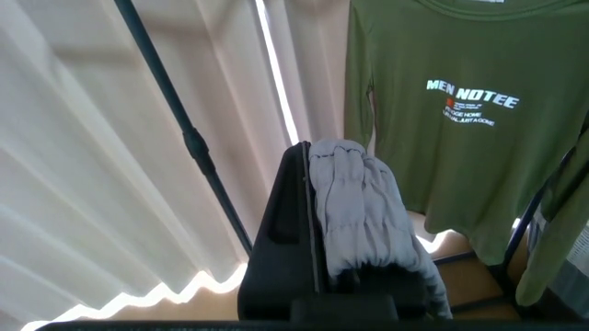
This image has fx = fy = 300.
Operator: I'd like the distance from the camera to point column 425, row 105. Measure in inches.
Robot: Roughly 23.7 in.
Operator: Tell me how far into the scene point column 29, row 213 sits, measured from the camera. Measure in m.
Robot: Roughly 0.907 m.
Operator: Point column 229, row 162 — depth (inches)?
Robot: Roughly 33.5 in.
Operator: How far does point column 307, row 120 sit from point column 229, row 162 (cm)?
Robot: Roughly 25.8 cm.
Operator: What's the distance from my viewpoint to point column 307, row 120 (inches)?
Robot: Roughly 29.4 in.
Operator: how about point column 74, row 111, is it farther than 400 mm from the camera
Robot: Yes.
